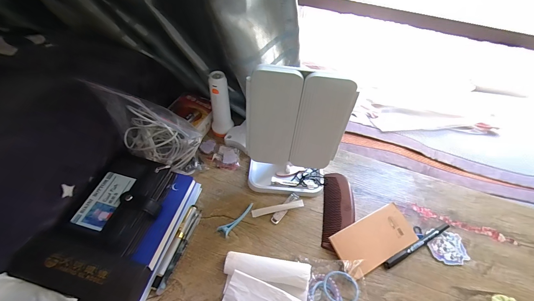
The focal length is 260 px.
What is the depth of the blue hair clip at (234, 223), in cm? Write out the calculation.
Opposite edges: (252, 202), (223, 234)
Actual size ~ 7.2 cm
Size in pixels = sqrt((252 - 223)**2 + (234 - 202)**2) = 43 px
Distance from the camera = focal length * actual size / size in pixels = 260 * 7.2 / 43 = 43.5 cm
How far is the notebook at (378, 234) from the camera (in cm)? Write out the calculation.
Opposite edges: (341, 260), (404, 217)
Actual size ~ 12.2 cm
Size in pixels = sqrt((404 - 341)**2 + (260 - 217)**2) = 76 px
Distance from the camera = focal length * actual size / size in pixels = 260 * 12.2 / 76 = 41.7 cm
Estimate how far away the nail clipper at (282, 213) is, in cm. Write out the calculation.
Opposite edges: (296, 194), (272, 222)
Actual size ~ 6.5 cm
Size in pixels = sqrt((296 - 272)**2 + (222 - 194)**2) = 37 px
Distance from the camera = focal length * actual size / size in pixels = 260 * 6.5 / 37 = 45.7 cm
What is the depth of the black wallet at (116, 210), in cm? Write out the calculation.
Opposite edges: (151, 161), (94, 245)
Actual size ~ 15.5 cm
Size in pixels = sqrt((151 - 94)**2 + (245 - 161)**2) = 102 px
Distance from the camera = focal length * actual size / size in pixels = 260 * 15.5 / 102 = 39.5 cm
